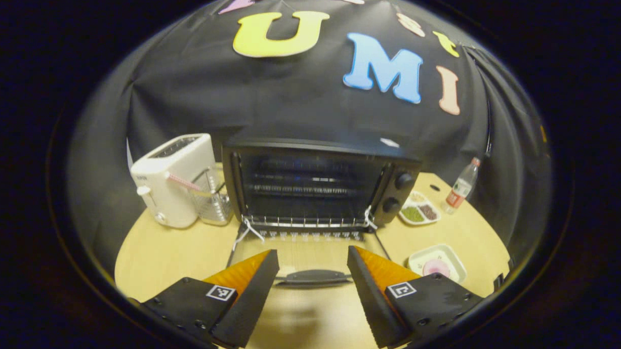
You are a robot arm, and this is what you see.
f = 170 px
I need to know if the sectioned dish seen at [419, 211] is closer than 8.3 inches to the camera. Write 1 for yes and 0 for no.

0

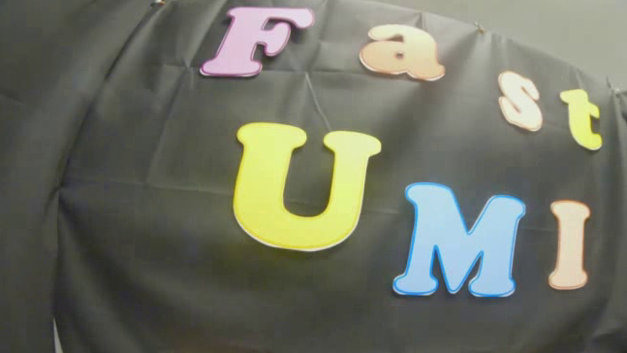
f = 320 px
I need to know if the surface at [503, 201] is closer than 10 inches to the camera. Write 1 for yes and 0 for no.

0

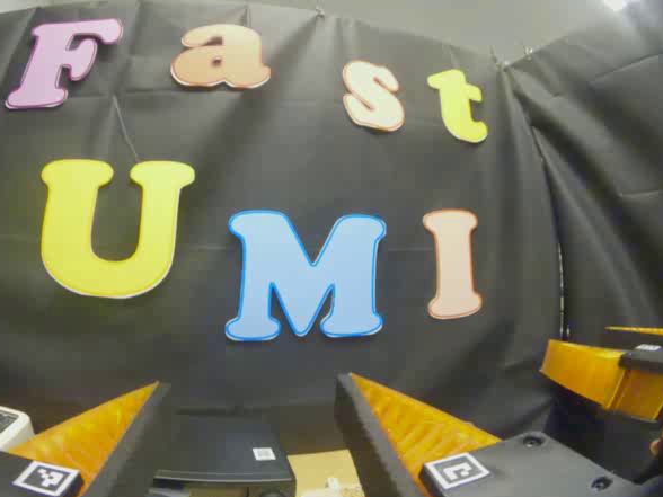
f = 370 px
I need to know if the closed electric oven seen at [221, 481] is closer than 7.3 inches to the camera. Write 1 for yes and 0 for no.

0

